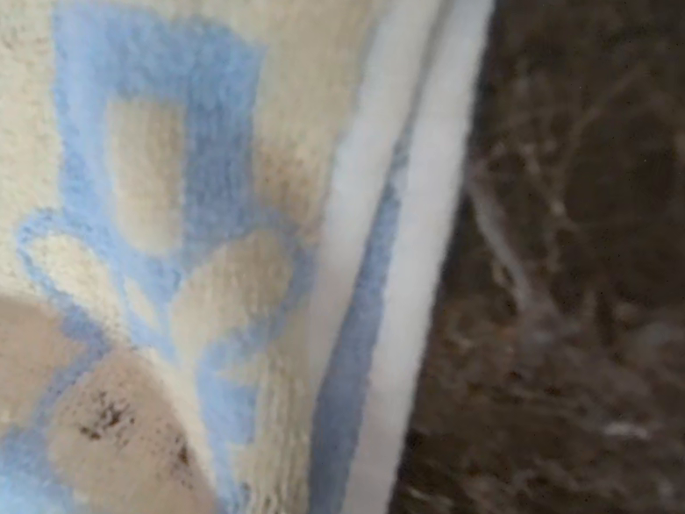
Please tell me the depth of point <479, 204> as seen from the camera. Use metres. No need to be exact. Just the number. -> 0.08
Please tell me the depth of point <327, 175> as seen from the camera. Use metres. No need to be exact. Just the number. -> 0.07
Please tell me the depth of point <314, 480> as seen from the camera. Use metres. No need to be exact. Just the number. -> 0.09
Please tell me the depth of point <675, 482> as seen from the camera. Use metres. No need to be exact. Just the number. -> 0.08
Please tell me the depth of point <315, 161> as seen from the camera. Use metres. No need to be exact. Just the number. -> 0.07
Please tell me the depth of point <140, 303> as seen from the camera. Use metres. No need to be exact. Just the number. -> 0.08
